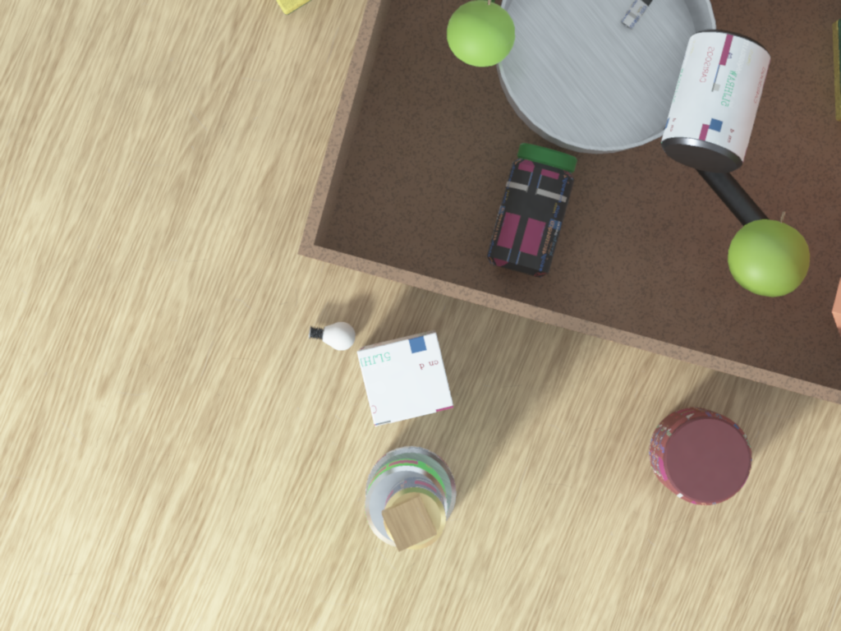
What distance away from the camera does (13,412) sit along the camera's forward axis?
258.4 centimetres

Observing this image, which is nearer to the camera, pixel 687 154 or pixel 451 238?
pixel 687 154

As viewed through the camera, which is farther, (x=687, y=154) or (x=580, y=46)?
(x=580, y=46)

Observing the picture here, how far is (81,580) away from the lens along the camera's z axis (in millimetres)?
2585

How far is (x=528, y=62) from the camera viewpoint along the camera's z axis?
2.574 m

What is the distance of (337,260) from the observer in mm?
2362

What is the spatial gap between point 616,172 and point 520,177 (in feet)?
0.351

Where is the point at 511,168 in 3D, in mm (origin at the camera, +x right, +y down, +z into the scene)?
(85, -138, 2545)

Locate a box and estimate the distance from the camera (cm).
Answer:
(405, 378), 239.5 cm

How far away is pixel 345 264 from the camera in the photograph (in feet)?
7.751

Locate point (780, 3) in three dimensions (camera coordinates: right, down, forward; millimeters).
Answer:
(341, -295, 2578)

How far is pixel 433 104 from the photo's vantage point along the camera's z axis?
2578 millimetres

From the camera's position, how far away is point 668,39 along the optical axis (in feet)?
8.444

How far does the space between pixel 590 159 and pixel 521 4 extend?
16.0cm

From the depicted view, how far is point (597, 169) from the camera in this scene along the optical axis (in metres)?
2.579

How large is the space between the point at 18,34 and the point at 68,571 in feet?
1.675

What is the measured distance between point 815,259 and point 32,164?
2.450ft

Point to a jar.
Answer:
(532,210)

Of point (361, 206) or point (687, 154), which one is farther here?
point (361, 206)
